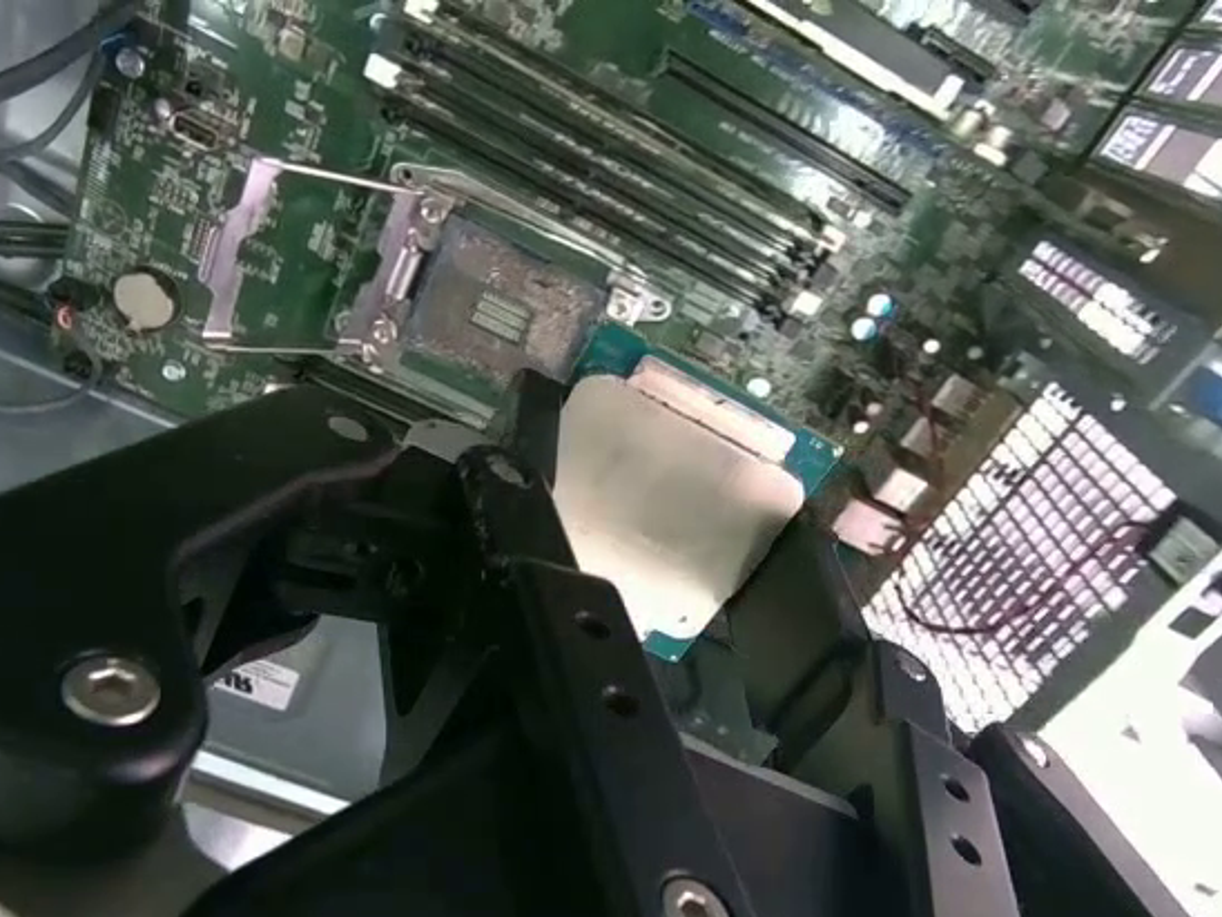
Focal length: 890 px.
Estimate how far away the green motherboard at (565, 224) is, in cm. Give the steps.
Physical size ~ 32.4 cm
Edge pixels: (74, 224), (1038, 224)
Size in pixels = 1038 - 74 = 964 px
Depth = focal length * physical size / size in pixels = 890 * 32.4 / 964 = 29.9 cm
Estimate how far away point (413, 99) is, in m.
0.27
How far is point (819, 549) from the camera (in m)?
0.14
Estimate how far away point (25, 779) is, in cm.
5.5
